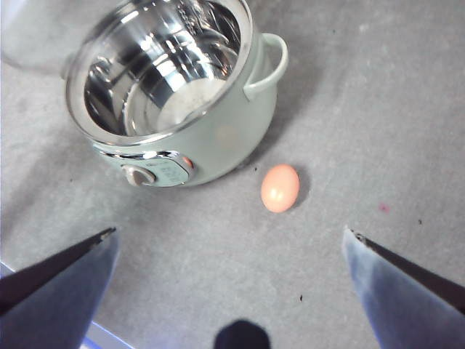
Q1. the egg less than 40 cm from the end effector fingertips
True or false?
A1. true

